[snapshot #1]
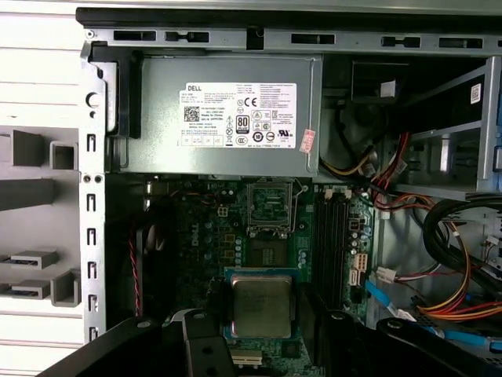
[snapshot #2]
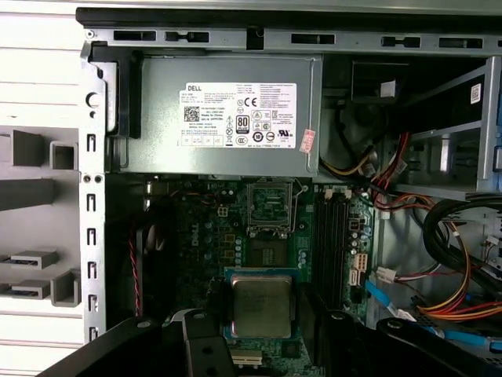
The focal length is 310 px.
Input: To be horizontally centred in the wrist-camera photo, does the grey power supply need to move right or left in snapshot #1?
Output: right
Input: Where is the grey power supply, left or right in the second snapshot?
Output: left
